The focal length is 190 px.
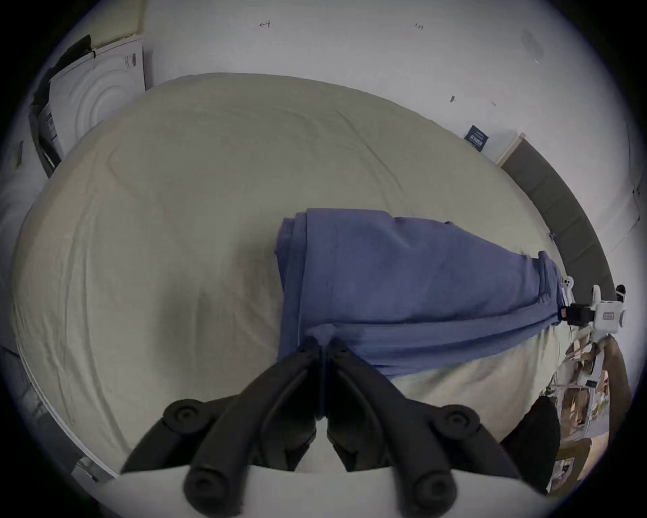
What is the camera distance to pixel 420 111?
2.332 ft

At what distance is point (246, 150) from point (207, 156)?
0.050 m

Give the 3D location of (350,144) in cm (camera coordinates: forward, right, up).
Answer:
(26.0, 4.1, 17.8)

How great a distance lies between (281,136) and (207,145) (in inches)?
4.04

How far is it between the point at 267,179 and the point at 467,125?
49.40 inches

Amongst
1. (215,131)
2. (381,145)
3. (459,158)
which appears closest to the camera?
(215,131)

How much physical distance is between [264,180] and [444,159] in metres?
0.436

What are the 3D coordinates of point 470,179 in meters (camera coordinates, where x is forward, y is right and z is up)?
(0.367, 0.376, 0.205)

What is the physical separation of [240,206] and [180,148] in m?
0.150

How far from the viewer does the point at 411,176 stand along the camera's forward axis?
0.856 ft

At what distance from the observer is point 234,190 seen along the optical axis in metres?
0.168

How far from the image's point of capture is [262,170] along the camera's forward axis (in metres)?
0.186

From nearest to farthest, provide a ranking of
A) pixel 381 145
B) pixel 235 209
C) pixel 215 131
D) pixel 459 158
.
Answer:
pixel 235 209
pixel 215 131
pixel 381 145
pixel 459 158

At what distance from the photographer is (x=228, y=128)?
0.218 meters

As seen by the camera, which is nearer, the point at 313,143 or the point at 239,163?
the point at 239,163

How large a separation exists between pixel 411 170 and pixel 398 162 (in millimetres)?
25

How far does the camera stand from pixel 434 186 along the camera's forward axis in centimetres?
26.9

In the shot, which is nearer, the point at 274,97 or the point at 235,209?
the point at 235,209

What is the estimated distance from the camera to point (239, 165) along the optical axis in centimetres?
18.3

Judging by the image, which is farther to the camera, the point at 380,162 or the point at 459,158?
the point at 459,158

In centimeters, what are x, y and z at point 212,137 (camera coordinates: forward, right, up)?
(20.0, -15.5, 17.0)

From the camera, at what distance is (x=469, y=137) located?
0.775m

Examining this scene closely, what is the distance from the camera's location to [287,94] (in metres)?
0.355
